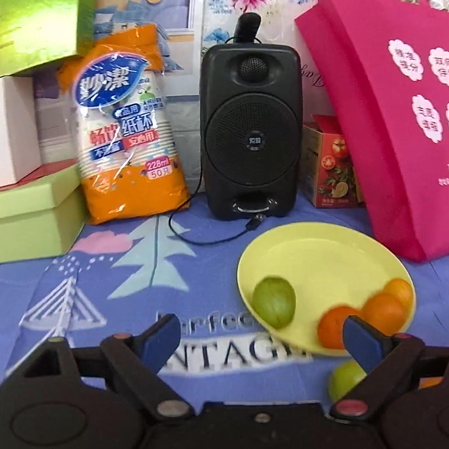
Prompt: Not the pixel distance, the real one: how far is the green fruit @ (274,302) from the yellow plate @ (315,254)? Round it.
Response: About 5 inches.

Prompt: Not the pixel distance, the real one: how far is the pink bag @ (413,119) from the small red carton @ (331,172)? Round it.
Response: About 5 inches.

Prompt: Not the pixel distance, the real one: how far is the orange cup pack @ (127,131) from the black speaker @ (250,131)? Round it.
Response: About 6 inches.

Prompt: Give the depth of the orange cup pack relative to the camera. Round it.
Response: About 14 inches.

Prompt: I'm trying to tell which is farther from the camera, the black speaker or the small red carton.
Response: The small red carton.

